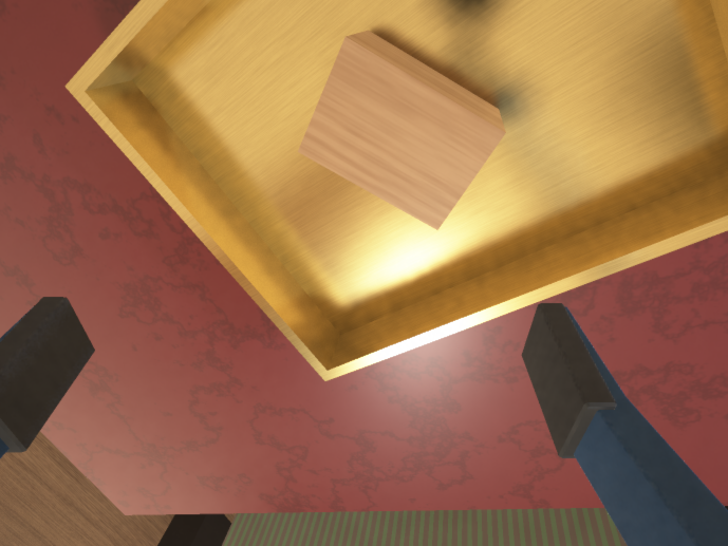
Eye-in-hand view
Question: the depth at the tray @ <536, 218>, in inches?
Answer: 8.6 in

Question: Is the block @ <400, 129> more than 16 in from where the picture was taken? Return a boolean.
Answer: false

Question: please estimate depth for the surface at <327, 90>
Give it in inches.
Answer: 6.5 in

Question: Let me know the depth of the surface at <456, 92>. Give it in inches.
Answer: 7.0 in

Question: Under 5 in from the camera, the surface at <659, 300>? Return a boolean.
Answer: false

